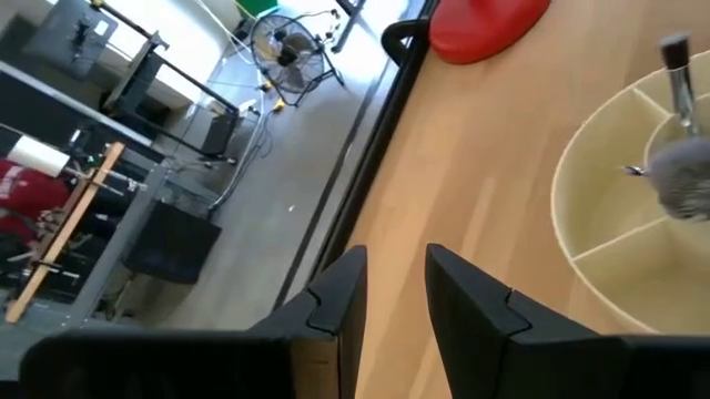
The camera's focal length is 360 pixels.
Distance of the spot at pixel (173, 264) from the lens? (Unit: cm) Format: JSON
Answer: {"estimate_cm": 260.2}
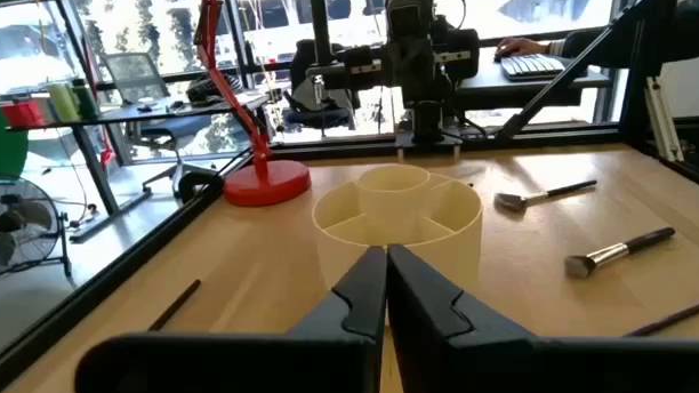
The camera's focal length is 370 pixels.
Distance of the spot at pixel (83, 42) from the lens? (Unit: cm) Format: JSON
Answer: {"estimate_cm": 348.6}
